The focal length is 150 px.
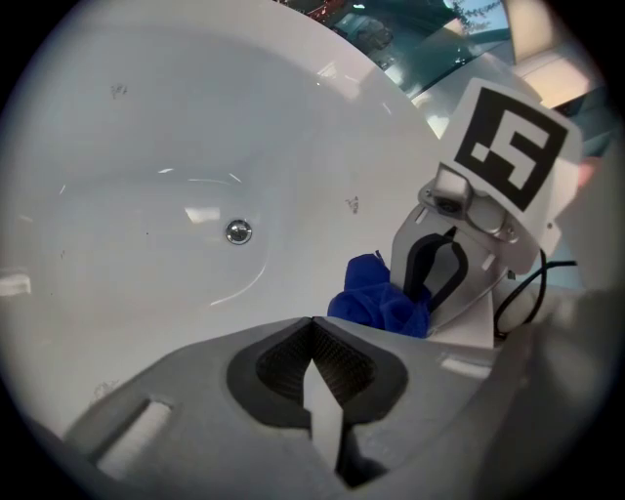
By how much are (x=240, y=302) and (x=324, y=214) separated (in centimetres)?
29.1

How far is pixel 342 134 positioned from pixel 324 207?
0.502 ft

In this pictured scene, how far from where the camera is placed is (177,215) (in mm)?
280

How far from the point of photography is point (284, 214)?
360mm

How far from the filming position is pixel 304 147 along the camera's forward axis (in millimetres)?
280

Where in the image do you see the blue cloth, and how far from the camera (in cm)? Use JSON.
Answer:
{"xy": [382, 301], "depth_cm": 12.2}

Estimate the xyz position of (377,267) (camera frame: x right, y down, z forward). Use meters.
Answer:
(0.073, 0.022, 0.160)

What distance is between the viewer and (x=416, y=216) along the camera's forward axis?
11.6 centimetres

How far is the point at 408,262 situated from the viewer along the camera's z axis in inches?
4.81

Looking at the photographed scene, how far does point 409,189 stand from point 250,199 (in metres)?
0.37

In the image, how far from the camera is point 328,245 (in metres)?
0.32

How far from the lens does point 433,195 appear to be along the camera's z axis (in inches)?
3.39

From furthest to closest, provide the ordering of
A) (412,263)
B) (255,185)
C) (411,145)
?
(255,185)
(411,145)
(412,263)

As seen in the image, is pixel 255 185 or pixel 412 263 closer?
pixel 412 263

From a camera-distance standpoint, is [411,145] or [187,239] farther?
[187,239]

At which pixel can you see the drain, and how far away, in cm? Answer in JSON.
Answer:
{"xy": [238, 231], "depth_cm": 35.8}

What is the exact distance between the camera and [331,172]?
0.922 ft

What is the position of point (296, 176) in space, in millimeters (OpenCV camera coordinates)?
(-38, -164, 316)

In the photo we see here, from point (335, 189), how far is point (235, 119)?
26.6 centimetres
